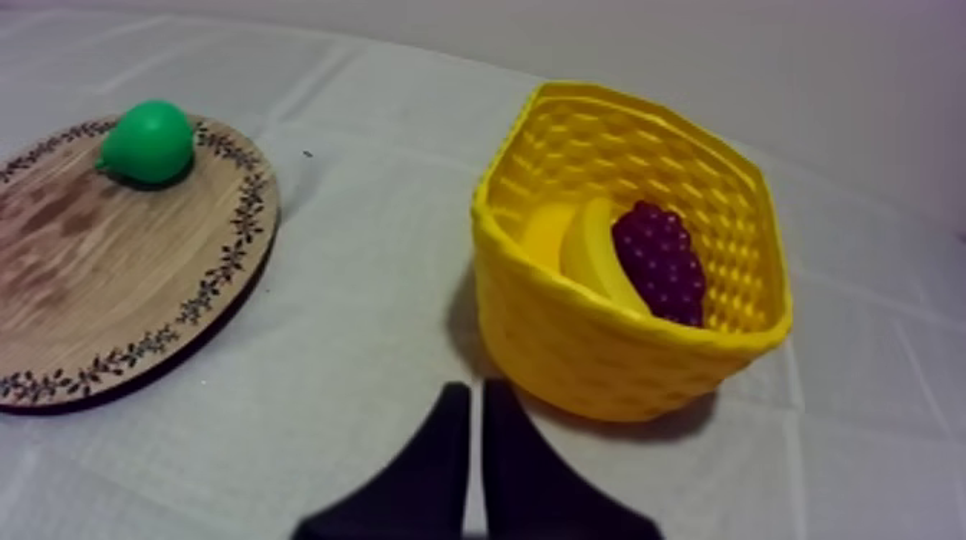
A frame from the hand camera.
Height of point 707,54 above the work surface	9.1 centimetres
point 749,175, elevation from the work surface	9.4 centimetres
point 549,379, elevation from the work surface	3.4 centimetres
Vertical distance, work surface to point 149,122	5.0 centimetres
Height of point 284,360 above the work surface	0.0 centimetres
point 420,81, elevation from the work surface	0.0 centimetres
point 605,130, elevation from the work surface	7.6 centimetres
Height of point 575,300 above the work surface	10.0 centimetres
